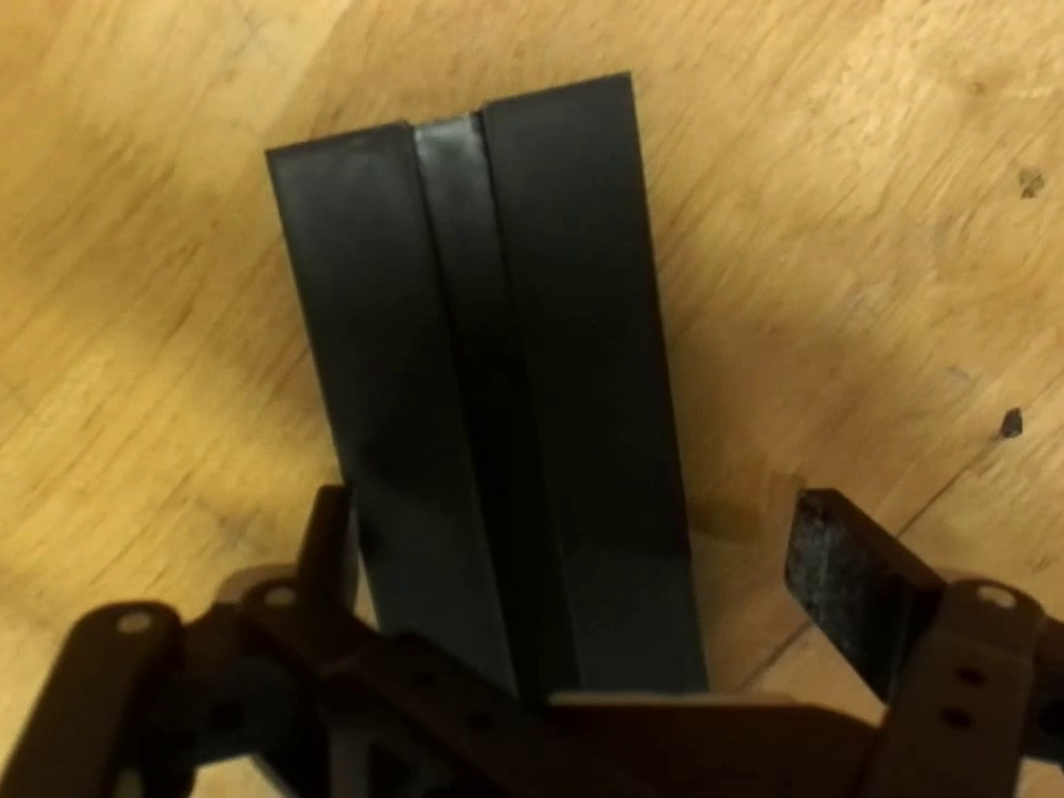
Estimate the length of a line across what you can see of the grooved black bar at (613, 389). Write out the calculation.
Physical size ≈ 2.5 cm
Opposite edges: (534, 402), (666, 381)
Size in the image = √((666 - 534)² + (402 - 381)²) = 134 px
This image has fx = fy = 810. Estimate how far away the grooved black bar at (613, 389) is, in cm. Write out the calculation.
Depth = focal length × physical size / size in the image = 810 × 2.5 / 134 = 15.1 cm
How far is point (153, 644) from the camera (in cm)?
10.1
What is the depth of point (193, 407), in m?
0.168
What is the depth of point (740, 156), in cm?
15.3
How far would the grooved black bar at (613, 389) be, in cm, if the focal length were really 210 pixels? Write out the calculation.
Depth = focal length × physical size / size in the image = 210 × 2.5 / 134 = 3.9 cm
